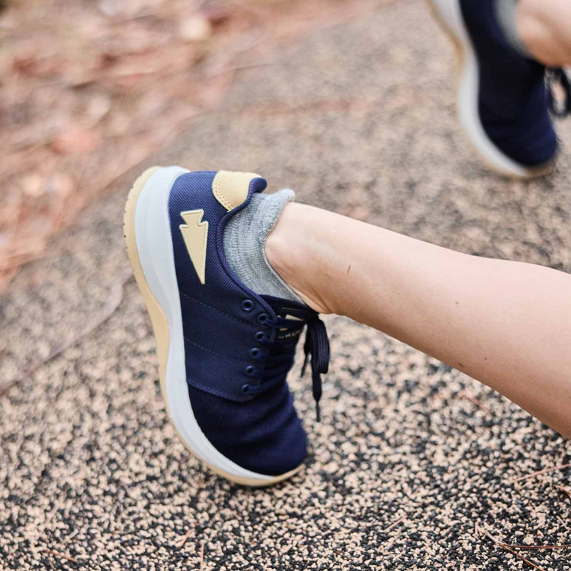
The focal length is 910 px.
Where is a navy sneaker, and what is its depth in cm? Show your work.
Location: (217, 326)
Endpoints: (165, 169), (270, 482)
Size in pixels = √((270 - 165)² + (482 - 169)²) = 330 px
Actual size ≈ 25.4 cm
Distance from the camera = focal length × actual size / size in pixels = 910 × 25.4 / 330 = 70.0 cm
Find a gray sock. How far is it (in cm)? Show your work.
Location: (253, 245)
Endpoints: (255, 195), (259, 294)
Size in pixels = √((259 - 255)² + (294 - 195)²) = 99 px
Actual size ≈ 7.5 cm
Distance from the camera = focal length × actual size / size in pixels = 910 × 7.5 / 99 = 68.9 cm
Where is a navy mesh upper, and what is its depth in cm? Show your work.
Location: (228, 345)
Endpoints: (184, 174), (264, 473)
Size in pixels = √((264 - 184)² + (473 - 174)²) = 310 px
Actual size ≈ 23.7 cm
Distance from the camera = focal length × actual size / size in pixels = 910 × 23.7 / 310 = 69.6 cm
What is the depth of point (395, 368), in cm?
80.2
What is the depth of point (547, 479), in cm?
69.7
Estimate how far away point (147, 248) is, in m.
0.71
